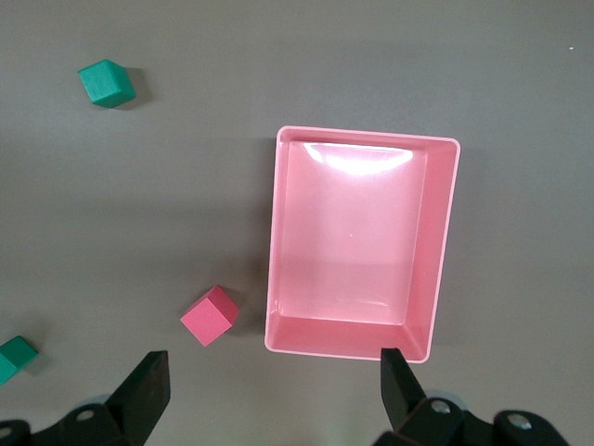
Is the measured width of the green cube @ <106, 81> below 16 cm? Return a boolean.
True
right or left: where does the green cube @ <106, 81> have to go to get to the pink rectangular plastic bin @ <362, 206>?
Right.
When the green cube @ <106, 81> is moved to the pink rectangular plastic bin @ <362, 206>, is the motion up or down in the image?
Down.
